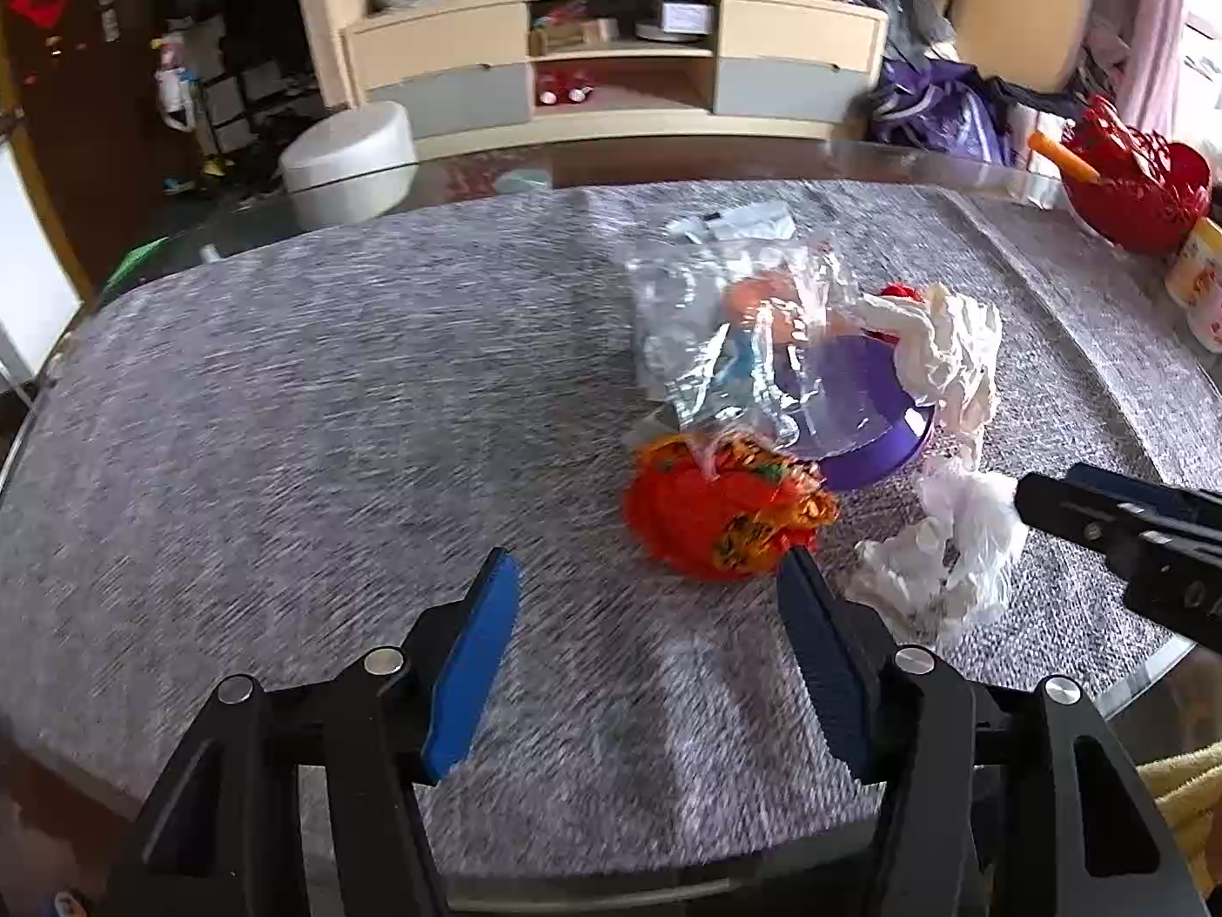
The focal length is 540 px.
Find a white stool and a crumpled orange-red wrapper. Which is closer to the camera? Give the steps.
White stool: pixel (351, 161), depth ~ 89.1 cm
Crumpled orange-red wrapper: pixel (725, 510), depth ~ 17.2 cm
Depths: 17.2 < 89.1
Closer to the camera: crumpled orange-red wrapper
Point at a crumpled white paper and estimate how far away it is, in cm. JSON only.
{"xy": [947, 347], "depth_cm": 17.4}
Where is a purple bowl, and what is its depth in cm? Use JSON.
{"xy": [859, 418], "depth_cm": 18.4}
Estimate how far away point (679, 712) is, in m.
0.156
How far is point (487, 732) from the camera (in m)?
0.149
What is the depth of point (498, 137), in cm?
130.4
